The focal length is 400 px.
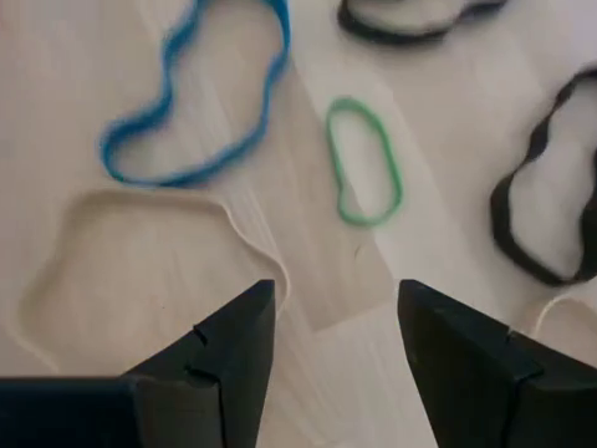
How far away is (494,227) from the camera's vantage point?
0.685 feet

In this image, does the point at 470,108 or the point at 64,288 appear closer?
the point at 64,288

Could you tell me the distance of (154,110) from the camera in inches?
8.04

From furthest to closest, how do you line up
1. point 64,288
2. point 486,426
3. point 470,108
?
point 470,108 → point 64,288 → point 486,426

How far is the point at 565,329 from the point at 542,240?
4.6cm

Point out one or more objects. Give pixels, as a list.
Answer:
- tan band (147, 263)

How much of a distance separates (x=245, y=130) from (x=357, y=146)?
60mm

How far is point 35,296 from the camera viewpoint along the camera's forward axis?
7.00 inches

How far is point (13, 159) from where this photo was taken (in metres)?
0.19

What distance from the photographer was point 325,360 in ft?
0.61

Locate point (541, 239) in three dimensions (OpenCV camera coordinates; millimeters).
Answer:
(129, 8, 213)

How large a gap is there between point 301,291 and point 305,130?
0.280ft

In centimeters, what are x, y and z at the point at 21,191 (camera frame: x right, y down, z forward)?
(-13.1, -1.6, 18.9)

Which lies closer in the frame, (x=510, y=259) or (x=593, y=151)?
(x=510, y=259)

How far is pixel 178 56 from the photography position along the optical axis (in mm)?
218

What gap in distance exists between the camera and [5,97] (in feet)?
0.66

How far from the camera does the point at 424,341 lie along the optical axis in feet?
0.29

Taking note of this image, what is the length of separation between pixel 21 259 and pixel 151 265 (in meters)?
0.06
